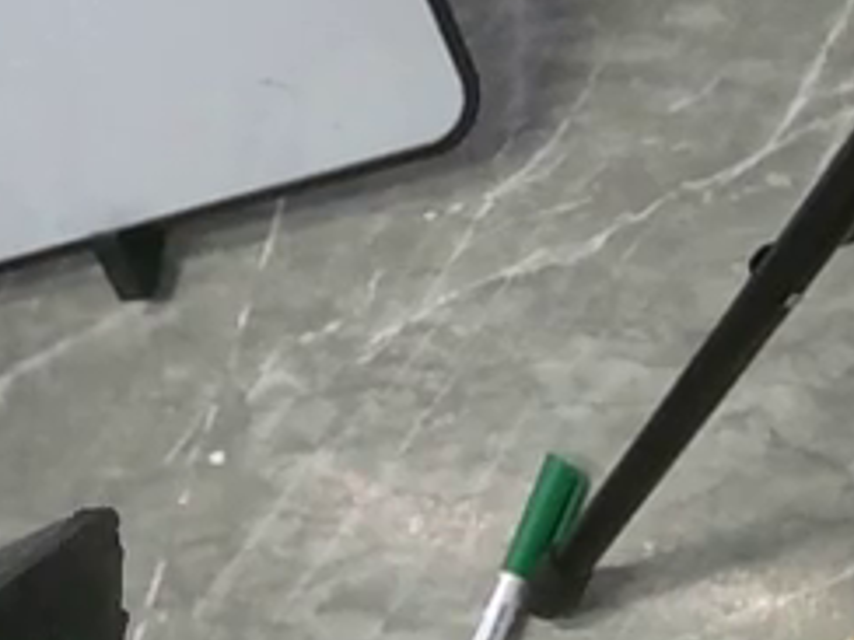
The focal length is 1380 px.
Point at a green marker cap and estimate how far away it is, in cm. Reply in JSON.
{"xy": [554, 505], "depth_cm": 45.3}
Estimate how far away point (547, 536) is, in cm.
45.2
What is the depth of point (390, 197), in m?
0.528
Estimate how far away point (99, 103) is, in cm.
51.2
